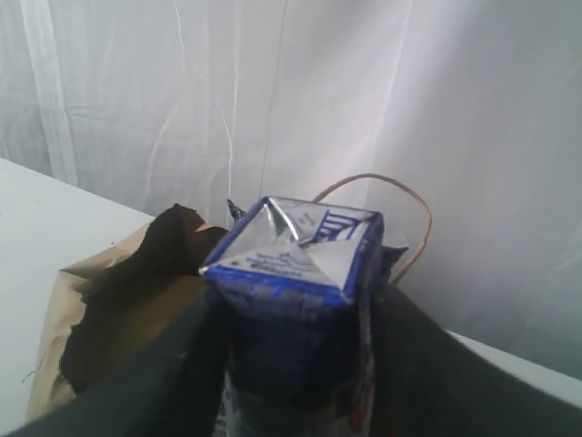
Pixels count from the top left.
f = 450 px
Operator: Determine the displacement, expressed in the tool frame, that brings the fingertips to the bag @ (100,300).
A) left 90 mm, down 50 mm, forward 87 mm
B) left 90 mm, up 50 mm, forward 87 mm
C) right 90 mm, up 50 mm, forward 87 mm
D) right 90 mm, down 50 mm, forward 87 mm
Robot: A
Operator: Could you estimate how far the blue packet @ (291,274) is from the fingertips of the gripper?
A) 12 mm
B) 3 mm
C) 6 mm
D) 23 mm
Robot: D
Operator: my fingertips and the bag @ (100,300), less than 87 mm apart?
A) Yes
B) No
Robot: B
